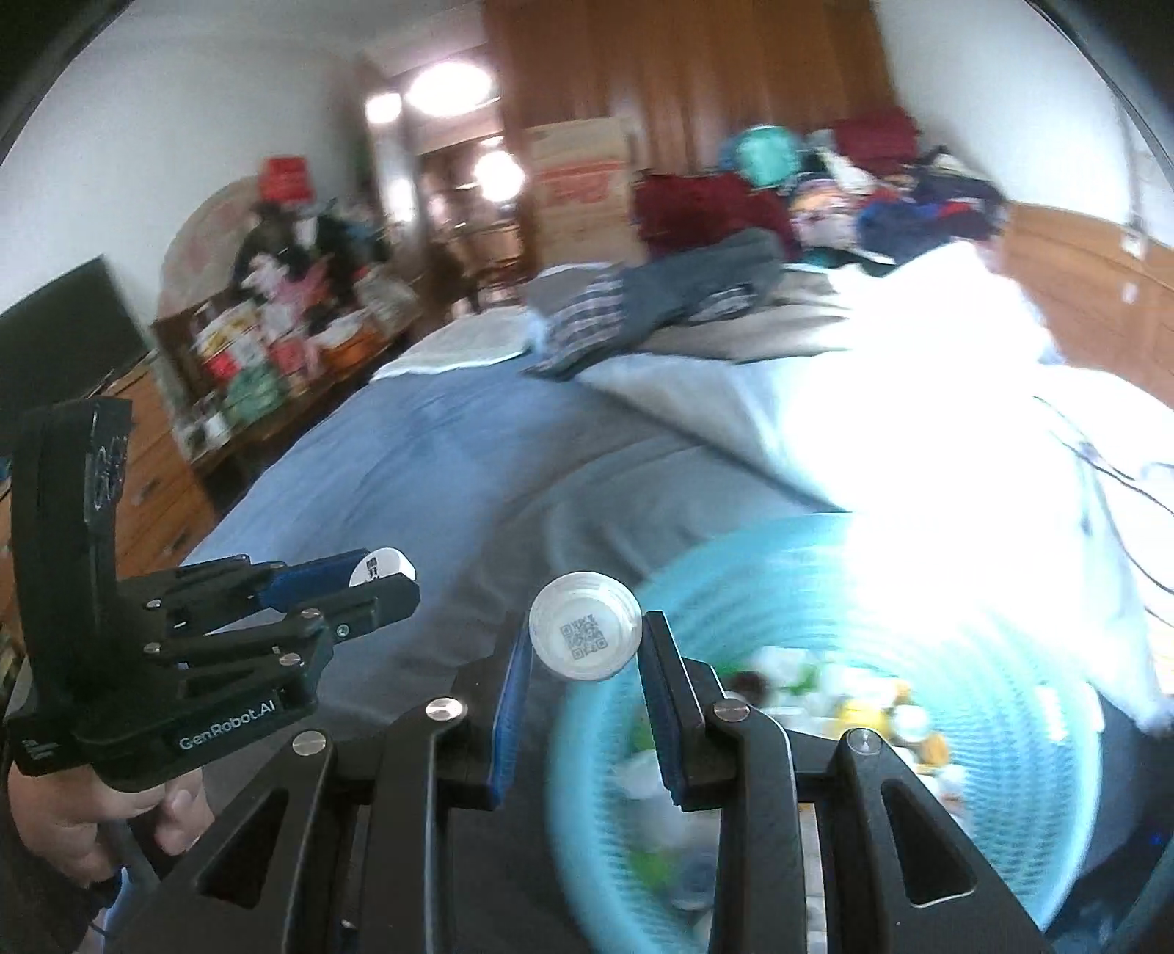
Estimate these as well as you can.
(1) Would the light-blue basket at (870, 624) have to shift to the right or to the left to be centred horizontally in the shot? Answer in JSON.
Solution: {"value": "left"}
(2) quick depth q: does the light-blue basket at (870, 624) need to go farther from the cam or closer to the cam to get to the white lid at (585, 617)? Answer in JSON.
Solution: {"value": "closer"}
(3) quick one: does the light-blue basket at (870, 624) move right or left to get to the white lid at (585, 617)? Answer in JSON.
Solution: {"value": "left"}
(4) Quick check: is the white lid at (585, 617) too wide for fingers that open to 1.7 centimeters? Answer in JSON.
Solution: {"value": true}
